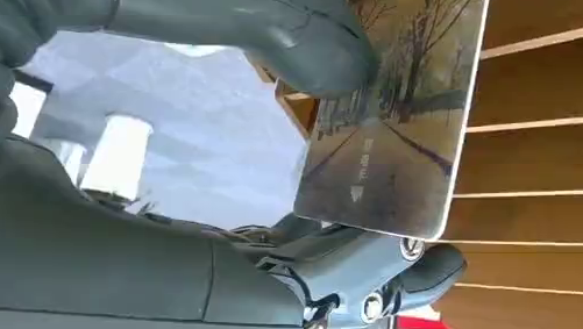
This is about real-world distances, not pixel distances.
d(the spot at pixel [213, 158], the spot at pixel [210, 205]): 4.1 feet
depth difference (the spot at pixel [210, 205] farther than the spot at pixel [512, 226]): 14.8 feet
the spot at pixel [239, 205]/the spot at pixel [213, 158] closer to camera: The spot at pixel [213, 158]
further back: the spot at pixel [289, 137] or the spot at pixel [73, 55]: The spot at pixel [289, 137]
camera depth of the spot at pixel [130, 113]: 9.7 feet
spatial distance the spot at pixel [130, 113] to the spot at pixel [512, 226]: 9.7 feet
